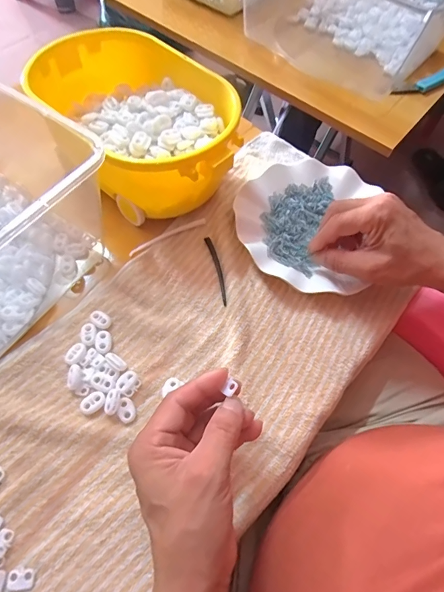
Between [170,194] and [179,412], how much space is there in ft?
0.730

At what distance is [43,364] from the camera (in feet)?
1.147

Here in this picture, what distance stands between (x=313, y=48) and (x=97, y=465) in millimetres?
698

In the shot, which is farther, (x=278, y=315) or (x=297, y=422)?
(x=278, y=315)

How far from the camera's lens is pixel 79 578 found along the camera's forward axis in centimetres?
27.7

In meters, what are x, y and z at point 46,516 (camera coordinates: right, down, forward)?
(-0.137, 0.173, 0.294)

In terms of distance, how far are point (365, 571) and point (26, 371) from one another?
1.009 feet

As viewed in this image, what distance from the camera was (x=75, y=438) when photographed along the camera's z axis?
31.9cm

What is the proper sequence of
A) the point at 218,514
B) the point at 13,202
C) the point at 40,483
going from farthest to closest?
1. the point at 13,202
2. the point at 40,483
3. the point at 218,514

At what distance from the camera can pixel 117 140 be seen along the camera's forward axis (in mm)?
410

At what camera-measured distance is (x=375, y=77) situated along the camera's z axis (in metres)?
0.605

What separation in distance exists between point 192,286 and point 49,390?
0.550 feet

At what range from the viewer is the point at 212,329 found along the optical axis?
0.378m

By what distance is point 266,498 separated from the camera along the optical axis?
12.27 inches

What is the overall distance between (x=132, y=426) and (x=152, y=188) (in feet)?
0.744

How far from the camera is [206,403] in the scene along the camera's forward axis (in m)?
0.293

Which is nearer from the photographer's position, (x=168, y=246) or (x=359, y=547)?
(x=359, y=547)

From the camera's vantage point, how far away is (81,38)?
0.429 meters

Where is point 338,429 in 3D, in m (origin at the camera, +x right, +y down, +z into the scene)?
(0.125, 0.144, 0.403)

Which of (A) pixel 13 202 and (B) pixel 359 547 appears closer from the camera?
(B) pixel 359 547

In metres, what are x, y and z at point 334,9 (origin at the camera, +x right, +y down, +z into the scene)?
(0.201, -0.509, 0.667)

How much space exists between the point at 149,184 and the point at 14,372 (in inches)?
8.56

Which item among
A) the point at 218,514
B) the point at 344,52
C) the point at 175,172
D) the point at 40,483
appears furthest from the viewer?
the point at 344,52
